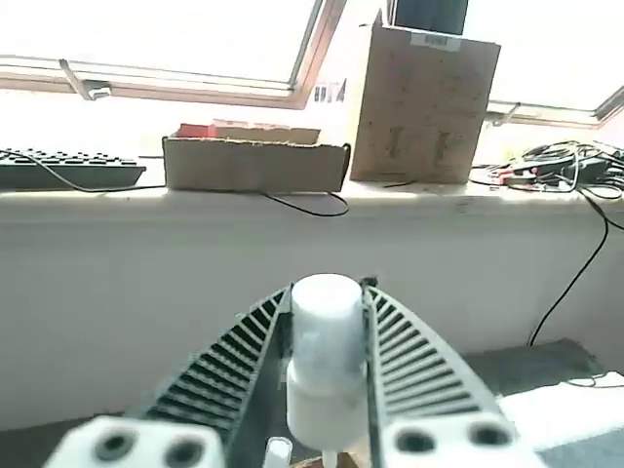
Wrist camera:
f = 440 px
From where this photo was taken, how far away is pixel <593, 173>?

~0.676 m

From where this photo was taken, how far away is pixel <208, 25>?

~0.753 m

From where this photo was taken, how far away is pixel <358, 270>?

~0.572 m

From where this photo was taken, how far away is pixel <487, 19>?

~0.868 m

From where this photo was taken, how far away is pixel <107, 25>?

~0.704 m

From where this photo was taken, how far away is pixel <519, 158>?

~0.722 m

